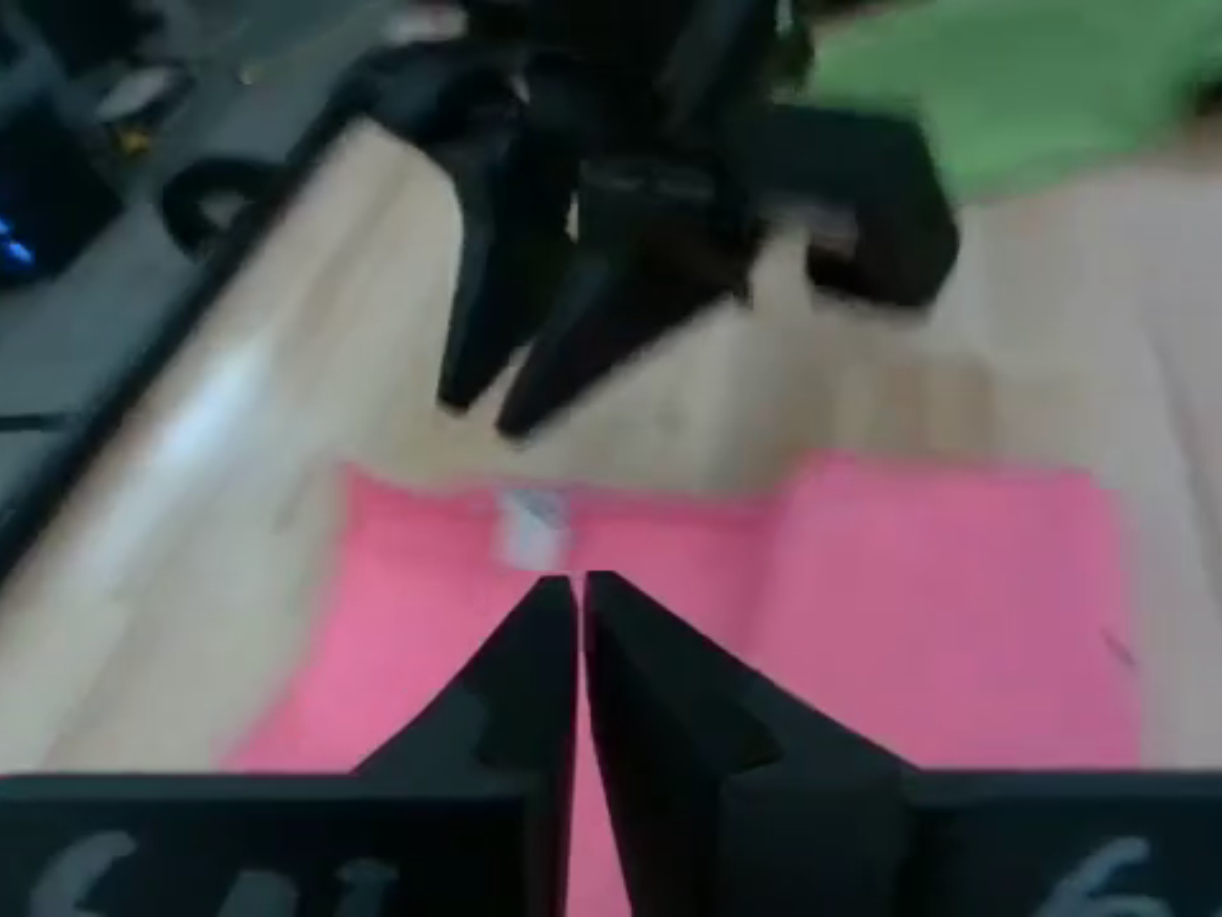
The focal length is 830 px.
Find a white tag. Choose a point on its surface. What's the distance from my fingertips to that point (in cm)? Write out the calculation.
Where the fingertips would meet: pixel (572, 611), depth ≈ 11.0 cm
White tag: pixel (533, 526), depth ≈ 28.7 cm
Forward = object depth - fingertip depth = 28.7 - 11.0 = 17.7 cm
Right of the fingertips ≈ 0.3 cm
Down from the fingertips ≈ 0.1 cm
Distance = √(forward² + right² + down²) = √(17.7² + 0.3² + 0.1²) = 17.7 cm
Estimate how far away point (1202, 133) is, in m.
0.290
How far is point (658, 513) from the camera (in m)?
0.270
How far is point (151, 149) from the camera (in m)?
3.592
